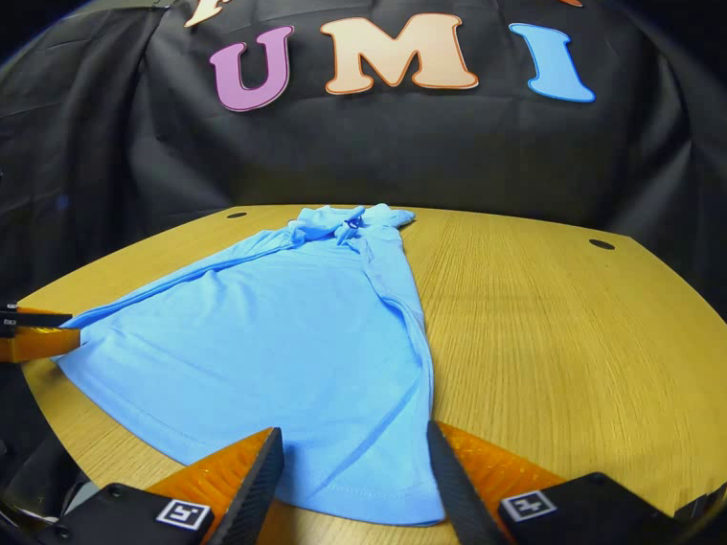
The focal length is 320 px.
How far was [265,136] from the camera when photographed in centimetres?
73.0

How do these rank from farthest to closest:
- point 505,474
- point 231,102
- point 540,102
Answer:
point 231,102 > point 540,102 > point 505,474

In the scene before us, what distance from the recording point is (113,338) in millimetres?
227

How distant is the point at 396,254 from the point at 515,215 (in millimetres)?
437

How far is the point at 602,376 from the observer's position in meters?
0.161

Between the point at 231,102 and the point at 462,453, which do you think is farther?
the point at 231,102

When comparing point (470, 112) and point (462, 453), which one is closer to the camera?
point (462, 453)

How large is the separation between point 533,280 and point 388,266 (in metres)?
0.171

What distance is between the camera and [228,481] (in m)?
0.077

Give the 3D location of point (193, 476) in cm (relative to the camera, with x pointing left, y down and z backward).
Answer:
(6.3, 8.3, -7.5)

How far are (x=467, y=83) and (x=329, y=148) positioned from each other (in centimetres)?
38.7

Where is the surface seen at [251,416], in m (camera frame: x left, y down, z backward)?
(0.069, 0.098, -0.159)

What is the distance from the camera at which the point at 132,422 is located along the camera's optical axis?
5.51 inches

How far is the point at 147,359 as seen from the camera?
20.4 centimetres

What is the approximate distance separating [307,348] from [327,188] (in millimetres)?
631

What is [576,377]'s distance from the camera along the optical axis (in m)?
0.166

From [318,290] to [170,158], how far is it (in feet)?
2.927

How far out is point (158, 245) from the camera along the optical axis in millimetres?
527

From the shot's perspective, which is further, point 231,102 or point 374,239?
point 231,102

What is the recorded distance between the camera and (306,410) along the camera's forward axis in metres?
0.165

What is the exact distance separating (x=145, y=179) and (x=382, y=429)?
110.8 centimetres

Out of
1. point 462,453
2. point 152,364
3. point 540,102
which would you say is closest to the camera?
point 462,453

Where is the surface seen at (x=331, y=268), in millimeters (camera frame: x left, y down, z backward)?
(37, -5, -361)
